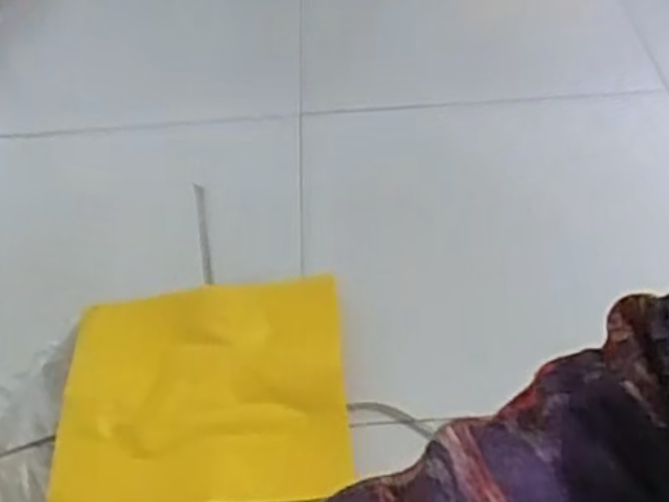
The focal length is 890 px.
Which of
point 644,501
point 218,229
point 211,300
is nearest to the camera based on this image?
point 644,501

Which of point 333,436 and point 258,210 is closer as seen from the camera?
point 333,436

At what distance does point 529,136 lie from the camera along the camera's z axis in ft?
5.045

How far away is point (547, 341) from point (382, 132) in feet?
2.062

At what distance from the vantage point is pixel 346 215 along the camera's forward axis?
1.533 metres

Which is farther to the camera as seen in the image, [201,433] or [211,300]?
[211,300]

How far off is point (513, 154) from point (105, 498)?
93.6 cm

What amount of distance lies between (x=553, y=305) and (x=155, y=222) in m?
0.778

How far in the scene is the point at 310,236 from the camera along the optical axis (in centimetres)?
154.6

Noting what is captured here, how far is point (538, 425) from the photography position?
0.345 meters

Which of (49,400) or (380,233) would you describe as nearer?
(49,400)

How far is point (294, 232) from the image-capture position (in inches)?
64.45

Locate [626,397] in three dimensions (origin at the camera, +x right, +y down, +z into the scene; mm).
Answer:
(112, 56, 341)

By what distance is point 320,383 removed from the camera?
1030mm

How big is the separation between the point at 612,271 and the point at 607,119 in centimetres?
32.2

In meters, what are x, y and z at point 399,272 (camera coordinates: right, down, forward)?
(0.119, 0.039, 1.633)

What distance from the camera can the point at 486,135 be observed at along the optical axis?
1.499m

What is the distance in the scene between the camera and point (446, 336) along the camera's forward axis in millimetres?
1712

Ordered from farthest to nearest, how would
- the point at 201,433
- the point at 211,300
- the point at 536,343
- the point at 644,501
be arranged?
the point at 536,343
the point at 211,300
the point at 201,433
the point at 644,501

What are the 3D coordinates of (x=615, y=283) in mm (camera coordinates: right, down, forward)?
(558, 64, 1770)

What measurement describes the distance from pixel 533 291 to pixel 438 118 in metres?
0.471

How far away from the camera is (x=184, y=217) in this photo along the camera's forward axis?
5.167 feet

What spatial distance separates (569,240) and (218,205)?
0.667 meters
